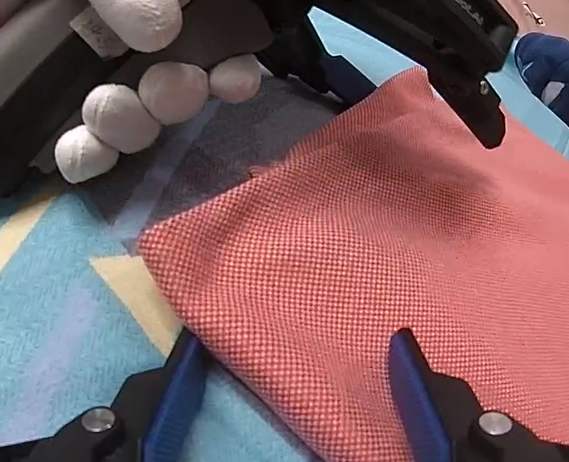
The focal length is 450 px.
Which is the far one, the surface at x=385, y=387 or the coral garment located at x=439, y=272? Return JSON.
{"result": "coral garment located at x=439, y=272"}
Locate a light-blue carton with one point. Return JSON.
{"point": null}
